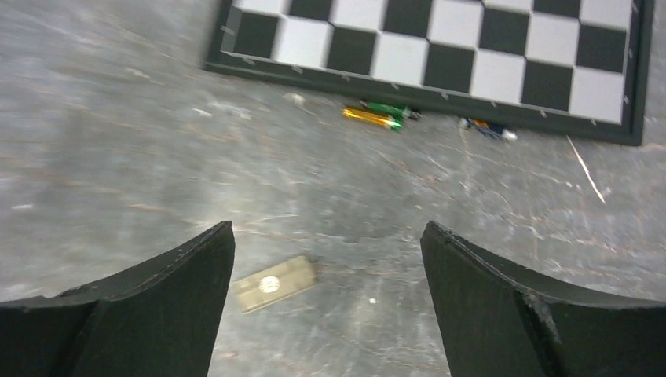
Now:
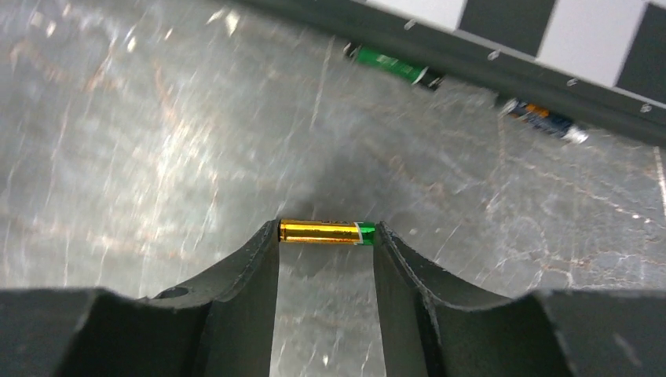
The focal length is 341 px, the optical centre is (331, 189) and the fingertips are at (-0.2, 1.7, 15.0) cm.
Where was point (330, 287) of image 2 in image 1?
[369, 248]
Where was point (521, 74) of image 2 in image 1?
[464, 104]
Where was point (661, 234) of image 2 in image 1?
[591, 195]
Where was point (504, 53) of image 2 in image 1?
[450, 94]
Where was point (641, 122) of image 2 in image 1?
[549, 122]
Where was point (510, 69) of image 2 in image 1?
[457, 102]
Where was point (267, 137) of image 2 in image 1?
[322, 158]
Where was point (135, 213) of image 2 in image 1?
[247, 209]
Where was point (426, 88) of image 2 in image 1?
[411, 119]
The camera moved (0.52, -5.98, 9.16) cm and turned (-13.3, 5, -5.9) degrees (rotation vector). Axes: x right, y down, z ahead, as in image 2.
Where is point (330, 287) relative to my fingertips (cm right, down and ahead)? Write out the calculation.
Match in image 1: (369, 248)
Lens distortion: small
Without the rotation = (369, 248) rotated by (13.3, -5, 5.9) degrees = (337, 170)
Shift in y = 170 - 287 = -117 px
Pixels from centre = 170 - 189 = -19 px
Depth = (focal length * move down - pixels from centre * move ahead) / shift = (341 * (-5.98) - (-19) * 9.16) / (-117) = (-2039.18 - (-174.04)) / (-117) = -1865.14 / (-117) = 15.9 cm
Right of the camera = (x - centre x) * depth / focal length = (330 - 331) * 15.9 / 341 = 0.0 cm
Down from the camera = (y - centre y) * depth / focal length = (287 - 189) * 15.9 / 341 = 4.6 cm
From the fingertips = (right, down, depth) - fingertips = (0.0, 4.6, 15.9) - (-0.2, 1.7, 15.0) = (0.2, 2.9, 0.9) cm
Between the fingers? no
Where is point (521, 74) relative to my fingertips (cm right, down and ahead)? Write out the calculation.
Match in image 1: (464, 104)
Lens distortion: small
Without the rotation = (464, 104) rotated by (13.3, -5, 5.9) degrees = (453, 32)
Shift in x = 453 - 521 = -68 px
Pixels from centre = 453 - 331 = 122 px
Depth = (focal length * move right - pixels from centre * move ahead) / shift = (341 * 0.52 - 122 * 9.16) / (-68) = (177.32 - 1117.52) / (-68) = -940.2 / (-68) = 13.8 cm
Right of the camera = (x - centre x) * depth / focal length = (521 - 331) * 13.8 / 341 = 7.7 cm
Down from the camera = (y - centre y) * depth / focal length = (74 - 189) * 13.8 / 341 = -4.7 cm
From the fingertips = (right, down, depth) - fingertips = (7.7, -4.7, 13.8) - (-0.2, 1.7, 15.0) = (7.9, -6.4, -1.2) cm
Between the fingers? no
